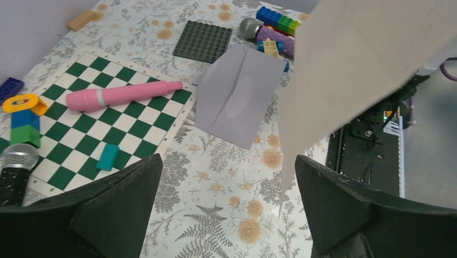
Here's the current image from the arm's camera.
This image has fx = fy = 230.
Which of the dark grey studded plate and the envelope at 239,83 is the camera farther from?
Answer:
The dark grey studded plate.
Could you tell me the width of the envelope at 239,83? I need it in centimetres.
Answer:
16.3 cm.
